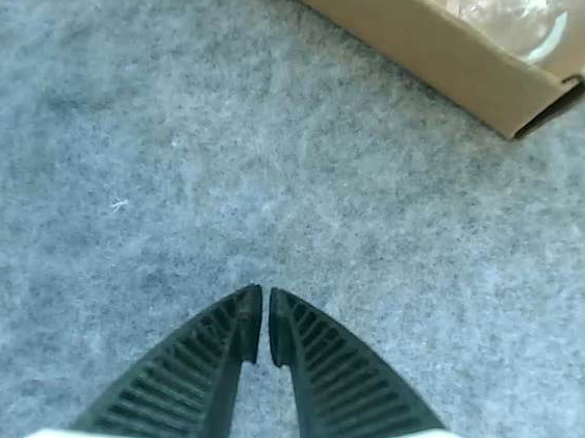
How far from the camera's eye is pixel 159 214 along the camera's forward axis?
0.496 feet

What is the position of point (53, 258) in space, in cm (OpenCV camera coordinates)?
(-7.6, 1.3, 15.2)

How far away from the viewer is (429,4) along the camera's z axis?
11.4 centimetres

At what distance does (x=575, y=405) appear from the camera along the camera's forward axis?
131mm

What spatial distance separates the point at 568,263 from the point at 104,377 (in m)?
0.142

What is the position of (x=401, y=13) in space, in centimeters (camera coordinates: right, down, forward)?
(2.9, -5.5, 12.4)

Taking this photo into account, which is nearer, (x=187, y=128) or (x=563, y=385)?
(x=563, y=385)

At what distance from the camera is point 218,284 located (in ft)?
0.479

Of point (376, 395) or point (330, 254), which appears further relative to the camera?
point (330, 254)

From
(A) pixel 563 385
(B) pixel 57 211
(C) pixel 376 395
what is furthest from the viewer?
(B) pixel 57 211

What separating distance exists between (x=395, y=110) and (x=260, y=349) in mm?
86

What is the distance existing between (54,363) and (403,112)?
0.438 feet

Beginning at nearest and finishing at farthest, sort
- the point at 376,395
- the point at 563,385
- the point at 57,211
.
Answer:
the point at 376,395 → the point at 563,385 → the point at 57,211

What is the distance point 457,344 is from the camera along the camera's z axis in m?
0.137

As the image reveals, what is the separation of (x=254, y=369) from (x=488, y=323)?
0.230ft

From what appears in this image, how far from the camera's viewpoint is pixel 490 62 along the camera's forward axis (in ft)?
0.382

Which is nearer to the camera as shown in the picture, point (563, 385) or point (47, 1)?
point (563, 385)

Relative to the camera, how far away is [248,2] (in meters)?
0.161

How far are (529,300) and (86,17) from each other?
17.2cm

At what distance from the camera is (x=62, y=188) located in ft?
0.510

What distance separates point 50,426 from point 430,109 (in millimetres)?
151

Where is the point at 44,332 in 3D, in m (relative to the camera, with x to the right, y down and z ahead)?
(-0.077, 0.035, 0.148)

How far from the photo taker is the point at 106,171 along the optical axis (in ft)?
0.509
